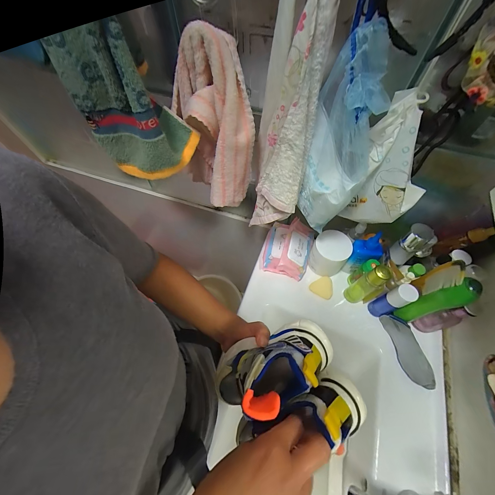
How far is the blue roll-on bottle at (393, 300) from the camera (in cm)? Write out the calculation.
Endpoints: (368, 311), (416, 288)
Actual span ≈ 12.2 cm
Span in pixels = √((416 − 368)² + (311 − 288)²) = 53 px
Focal length ≈ 220 px
Distance = focal length × actual span ÷ span in pixels = 220 × 12.2 ÷ 53 = 50.6 cm
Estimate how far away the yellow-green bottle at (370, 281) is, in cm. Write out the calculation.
Endpoints: (344, 298), (390, 269)
Actual span ≈ 12.6 cm
Span in pixels = √((390 − 344)² + (298 − 269)²) = 54 px
Distance = focal length × actual span ÷ span in pixels = 220 × 12.6 ÷ 54 = 51.3 cm
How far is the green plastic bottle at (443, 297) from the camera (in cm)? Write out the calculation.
Endpoints: (397, 318), (482, 284)
Actual span ≈ 18.4 cm
Span in pixels = √((482 − 397)² + (318 − 284)²) = 92 px
Distance = focal length × actual span ÷ span in pixels = 220 × 18.4 ÷ 92 = 44.0 cm
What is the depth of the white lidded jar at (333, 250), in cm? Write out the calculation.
Endpoints: (342, 232), (316, 274)
Actual span ≈ 13.3 cm
Span in pixels = √((342 − 316)² + (274 − 232)²) = 49 px
Distance = focal length × actual span ÷ span in pixels = 220 × 13.3 ÷ 49 = 59.7 cm
